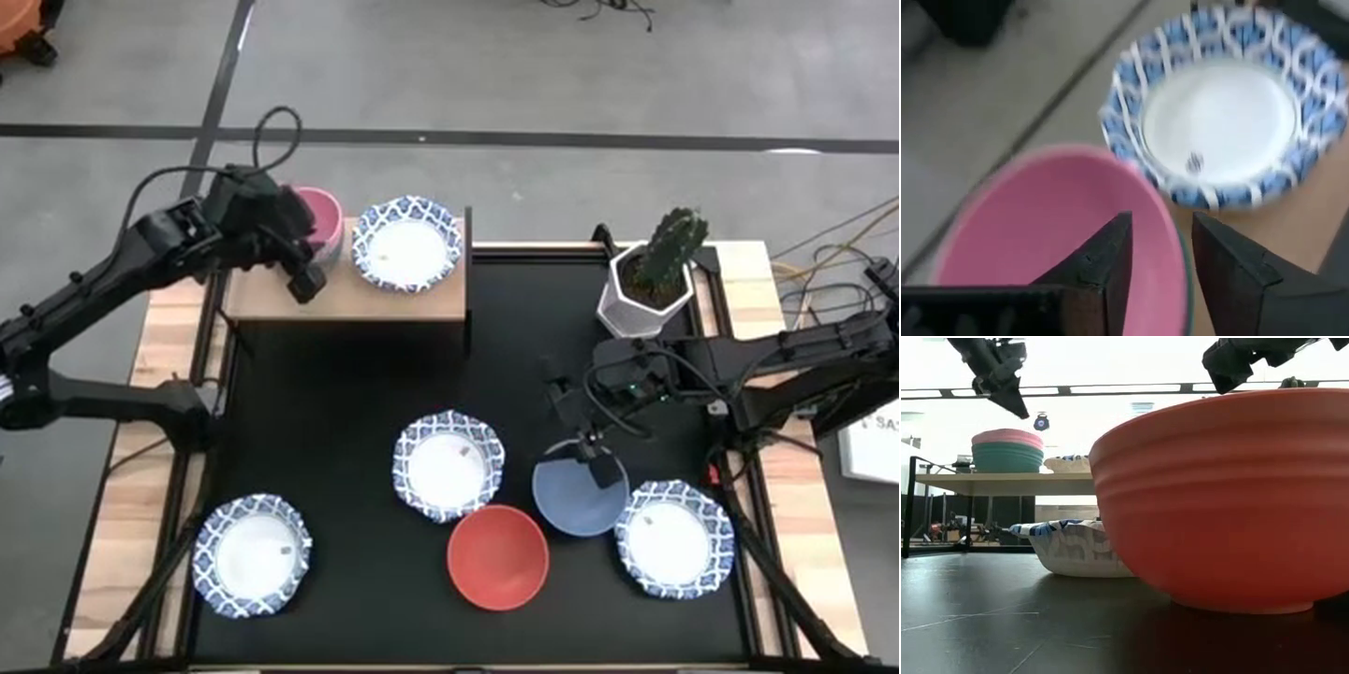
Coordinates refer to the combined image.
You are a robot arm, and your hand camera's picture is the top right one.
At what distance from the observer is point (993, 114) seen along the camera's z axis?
1.78 m

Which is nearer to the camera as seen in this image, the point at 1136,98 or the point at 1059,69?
the point at 1136,98

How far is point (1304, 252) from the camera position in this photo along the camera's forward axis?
20.2cm

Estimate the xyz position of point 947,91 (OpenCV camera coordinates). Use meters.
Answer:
(-1.157, -0.502, 2.000)

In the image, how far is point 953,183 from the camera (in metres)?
1.63

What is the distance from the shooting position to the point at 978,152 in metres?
1.68

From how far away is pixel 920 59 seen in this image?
7.380ft

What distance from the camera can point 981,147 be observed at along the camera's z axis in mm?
1692

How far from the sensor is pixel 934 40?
2313mm

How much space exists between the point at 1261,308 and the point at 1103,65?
69.98 inches

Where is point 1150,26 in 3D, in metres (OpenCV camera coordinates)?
(0.151, -0.826, 1.764)

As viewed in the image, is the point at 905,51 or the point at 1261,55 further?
the point at 905,51

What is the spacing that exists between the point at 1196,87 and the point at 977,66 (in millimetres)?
2113

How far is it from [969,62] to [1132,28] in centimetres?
113.8

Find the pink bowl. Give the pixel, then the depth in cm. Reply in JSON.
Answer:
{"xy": [1053, 232], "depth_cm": 21.0}

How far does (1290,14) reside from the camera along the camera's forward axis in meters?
0.49

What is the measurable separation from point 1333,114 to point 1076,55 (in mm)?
1791

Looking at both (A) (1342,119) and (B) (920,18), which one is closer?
(A) (1342,119)
